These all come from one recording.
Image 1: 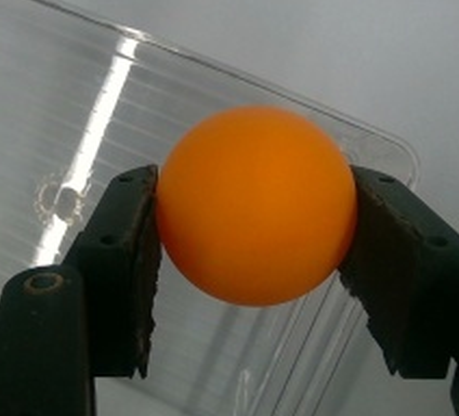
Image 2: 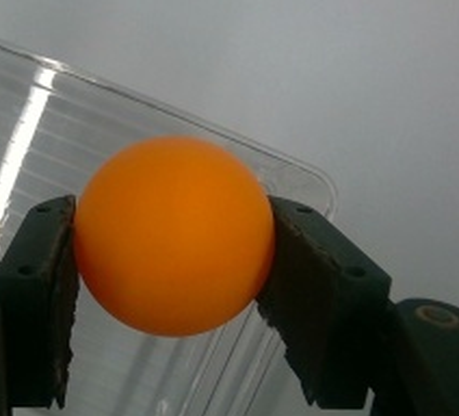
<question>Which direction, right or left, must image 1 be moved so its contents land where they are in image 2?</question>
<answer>left</answer>
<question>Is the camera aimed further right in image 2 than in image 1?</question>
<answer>yes</answer>
